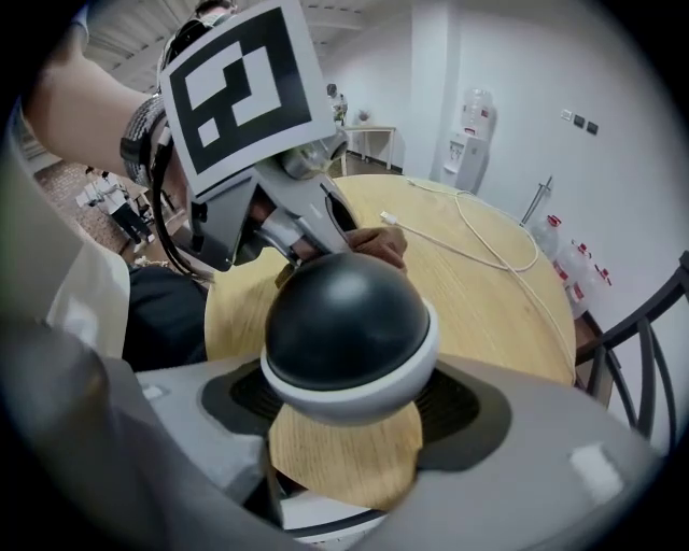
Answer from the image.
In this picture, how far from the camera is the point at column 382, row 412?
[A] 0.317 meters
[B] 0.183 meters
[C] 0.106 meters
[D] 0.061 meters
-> D
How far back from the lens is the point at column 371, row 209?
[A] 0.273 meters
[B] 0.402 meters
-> A
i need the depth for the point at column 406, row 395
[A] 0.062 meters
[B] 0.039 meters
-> A
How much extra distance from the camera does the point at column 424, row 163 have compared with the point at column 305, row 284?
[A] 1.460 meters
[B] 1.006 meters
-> A
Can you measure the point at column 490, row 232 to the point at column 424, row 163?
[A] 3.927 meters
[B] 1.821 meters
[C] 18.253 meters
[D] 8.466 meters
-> B
